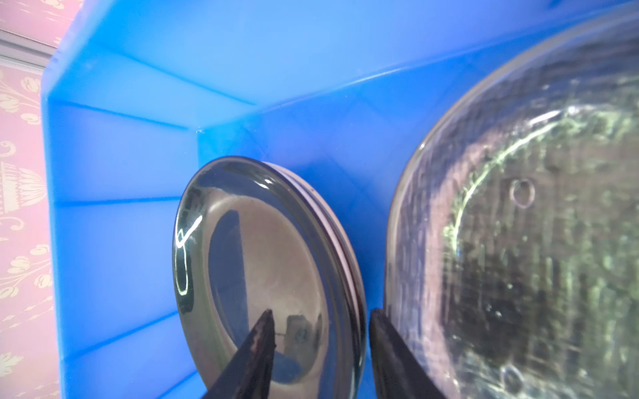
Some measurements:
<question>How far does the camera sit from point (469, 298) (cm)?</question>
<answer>8.3 cm</answer>
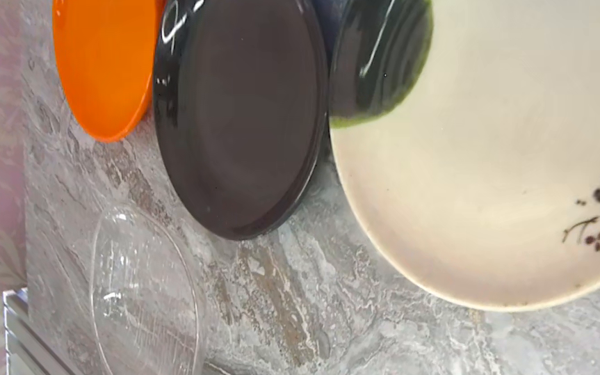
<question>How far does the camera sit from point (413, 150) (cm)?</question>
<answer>20.6 cm</answer>
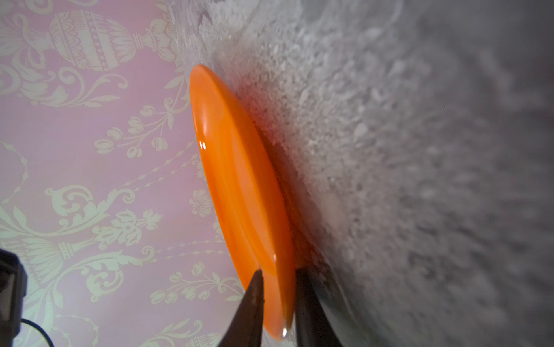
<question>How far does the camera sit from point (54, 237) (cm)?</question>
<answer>29.0 cm</answer>
